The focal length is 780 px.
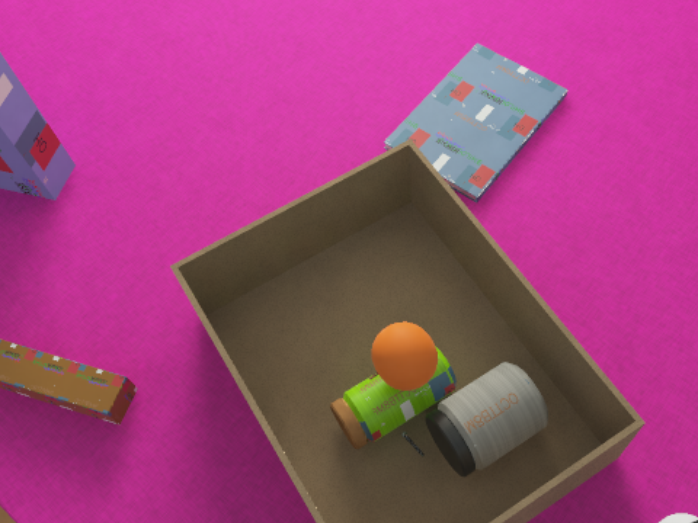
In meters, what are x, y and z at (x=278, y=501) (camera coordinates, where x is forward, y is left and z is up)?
(0.820, 0.072, -0.251)

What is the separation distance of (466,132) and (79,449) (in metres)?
0.600

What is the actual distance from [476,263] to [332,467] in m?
0.275

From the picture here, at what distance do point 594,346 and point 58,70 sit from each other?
0.835 meters

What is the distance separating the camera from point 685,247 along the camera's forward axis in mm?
920

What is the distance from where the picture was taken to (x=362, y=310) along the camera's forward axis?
91.7cm

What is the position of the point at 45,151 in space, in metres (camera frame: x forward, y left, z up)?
(0.999, 0.372, 0.135)

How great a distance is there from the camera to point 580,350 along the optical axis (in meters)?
0.742

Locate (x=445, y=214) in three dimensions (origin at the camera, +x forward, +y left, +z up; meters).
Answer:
(0.890, -0.112, 0.054)

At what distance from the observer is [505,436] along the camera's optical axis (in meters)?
0.761

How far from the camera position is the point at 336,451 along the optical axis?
837 millimetres

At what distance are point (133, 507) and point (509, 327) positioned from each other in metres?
0.451

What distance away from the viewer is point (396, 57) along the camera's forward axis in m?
1.113

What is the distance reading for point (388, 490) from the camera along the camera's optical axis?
81.1cm

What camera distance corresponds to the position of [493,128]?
1019mm

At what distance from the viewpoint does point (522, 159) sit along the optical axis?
1.006 metres

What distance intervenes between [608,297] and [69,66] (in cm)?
81.8
